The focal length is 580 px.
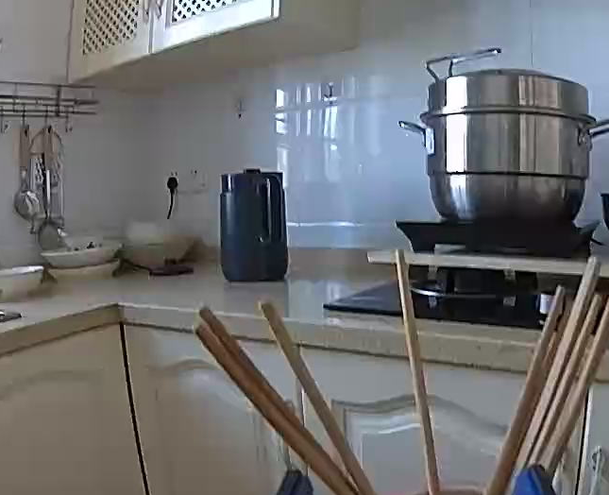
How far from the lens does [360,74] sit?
1387mm

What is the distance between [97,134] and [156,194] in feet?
0.933

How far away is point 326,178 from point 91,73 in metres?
0.717

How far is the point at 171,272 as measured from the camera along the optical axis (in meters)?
1.420

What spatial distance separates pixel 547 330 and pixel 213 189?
145.7 centimetres

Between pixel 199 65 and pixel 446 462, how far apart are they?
1191mm

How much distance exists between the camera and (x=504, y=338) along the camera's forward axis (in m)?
0.665

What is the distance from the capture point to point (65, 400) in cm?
93.8

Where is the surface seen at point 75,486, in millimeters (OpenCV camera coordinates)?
(-435, 411, 938)

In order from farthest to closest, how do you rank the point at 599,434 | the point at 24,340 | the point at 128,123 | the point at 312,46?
1. the point at 128,123
2. the point at 312,46
3. the point at 24,340
4. the point at 599,434

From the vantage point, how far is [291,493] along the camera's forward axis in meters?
0.106

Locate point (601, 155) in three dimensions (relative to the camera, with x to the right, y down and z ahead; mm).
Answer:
(601, -209, 1080)

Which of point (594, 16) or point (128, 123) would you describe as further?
point (128, 123)

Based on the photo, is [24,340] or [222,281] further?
[222,281]

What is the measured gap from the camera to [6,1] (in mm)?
1347

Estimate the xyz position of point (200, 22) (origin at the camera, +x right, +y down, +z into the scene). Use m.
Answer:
(-0.248, -0.512, 1.240)

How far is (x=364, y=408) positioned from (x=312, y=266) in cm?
64.7

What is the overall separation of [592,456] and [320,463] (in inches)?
20.90

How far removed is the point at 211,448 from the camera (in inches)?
38.13

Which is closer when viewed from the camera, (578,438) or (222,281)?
(578,438)

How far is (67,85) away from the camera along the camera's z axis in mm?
1538

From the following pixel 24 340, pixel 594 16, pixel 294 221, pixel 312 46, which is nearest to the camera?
pixel 24 340

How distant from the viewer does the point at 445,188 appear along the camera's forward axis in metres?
0.914
